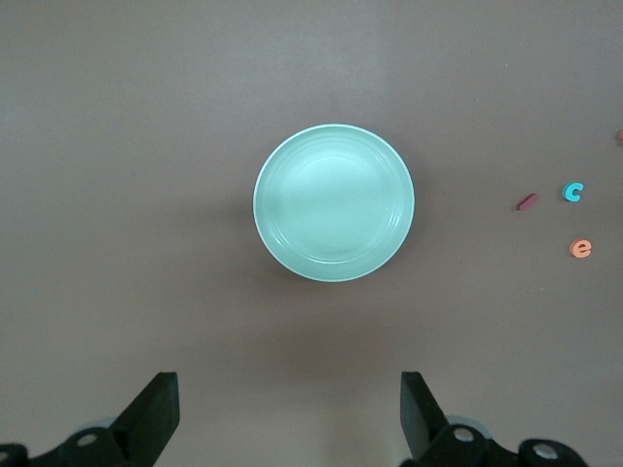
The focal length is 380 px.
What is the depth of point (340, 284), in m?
0.521
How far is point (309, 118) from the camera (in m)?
0.458
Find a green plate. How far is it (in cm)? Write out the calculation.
Position in the image: (334, 198)
Opposite edges: (254, 203), (414, 203)
Size in the image = 414 - 254 = 160 px
True size ~ 19.6 cm
Distance from the camera = focal length * true size / size in the image = 380 * 19.6 / 160 = 46.6 cm
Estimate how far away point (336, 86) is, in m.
0.448
